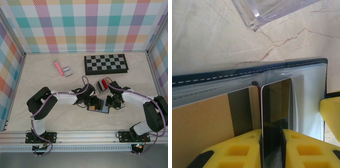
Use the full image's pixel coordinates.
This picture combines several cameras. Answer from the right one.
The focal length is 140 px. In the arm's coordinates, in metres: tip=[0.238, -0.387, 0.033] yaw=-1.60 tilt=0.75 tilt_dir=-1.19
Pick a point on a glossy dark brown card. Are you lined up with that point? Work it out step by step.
Glossy dark brown card: pixel (276, 101)
Spot straight below the gripper: (273, 136)
Error right in the picture ≈ 0.003 m
Error up in the picture ≈ 0.024 m
Picture right, in the arm's axes = (cos(yaw), sin(yaw)) = (cos(-1.60), sin(-1.60)) = (-0.029, -1.000)
Picture up, in the arm's axes = (-sin(yaw), cos(yaw)) = (1.000, -0.029)
Move = error right × picture right + error up × picture up = 0.003 × (-0.029, -1.000) + 0.024 × (1.000, -0.029) = (0.024, -0.004) m
Goal = tip + move = (0.238, -0.387) + (0.024, -0.004) = (0.262, -0.391) m
Distance to move = √(0.024² + (-0.004)²) = 0.024 m
Lined up (within 0.02 m)? 0.024 ≥ 0.02, so no
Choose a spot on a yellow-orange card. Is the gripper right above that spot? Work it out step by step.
Yellow-orange card: pixel (197, 126)
Spot straight below the gripper: (273, 136)
Error right in the picture ≈ -0.045 m
Error up in the picture ≈ 0.022 m
Picture right, in the arm's axes = (cos(yaw), sin(yaw)) = (cos(-1.60), sin(-1.60)) = (-0.029, -1.000)
Picture up, in the arm's axes = (-sin(yaw), cos(yaw)) = (1.000, -0.029)
Move = error right × picture right + error up × picture up = -0.045 × (-0.029, -1.000) + 0.022 × (1.000, -0.029) = (0.023, 0.044) m
Goal = tip + move = (0.238, -0.387) + (0.023, 0.044) = (0.261, -0.343) m
Distance to move = √(0.023² + 0.044²) = 0.050 m
Lined up (within 0.02 m)? 0.050 ≥ 0.02, so no
